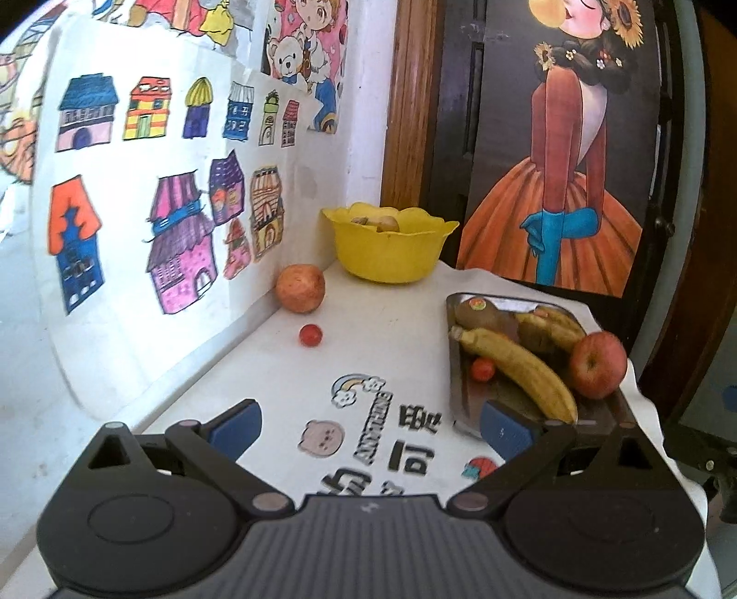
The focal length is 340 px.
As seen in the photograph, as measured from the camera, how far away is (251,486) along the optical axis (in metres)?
0.063

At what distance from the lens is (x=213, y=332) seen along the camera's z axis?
29.8 cm

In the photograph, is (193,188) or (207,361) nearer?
(193,188)

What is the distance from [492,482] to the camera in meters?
0.064

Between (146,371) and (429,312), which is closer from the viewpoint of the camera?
(146,371)

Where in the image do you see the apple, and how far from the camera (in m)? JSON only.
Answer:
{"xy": [599, 366], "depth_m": 0.289}

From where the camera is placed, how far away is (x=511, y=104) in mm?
687

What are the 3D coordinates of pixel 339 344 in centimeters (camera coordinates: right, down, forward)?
(-3.5, 2.6, 38.1)

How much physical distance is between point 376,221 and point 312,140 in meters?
0.154

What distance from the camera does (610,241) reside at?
821 millimetres

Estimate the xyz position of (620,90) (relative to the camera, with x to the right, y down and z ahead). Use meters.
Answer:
(0.718, -0.663, 0.604)

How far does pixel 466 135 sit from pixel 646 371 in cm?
94.6

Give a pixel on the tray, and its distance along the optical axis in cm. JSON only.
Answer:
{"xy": [465, 415], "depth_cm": 27.8}

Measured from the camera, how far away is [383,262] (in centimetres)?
50.0

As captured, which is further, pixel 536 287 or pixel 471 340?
pixel 536 287

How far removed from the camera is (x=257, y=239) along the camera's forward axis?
1.148 ft

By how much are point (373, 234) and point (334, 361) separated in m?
0.202

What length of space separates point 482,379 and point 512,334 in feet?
0.443

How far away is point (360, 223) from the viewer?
18.35 inches
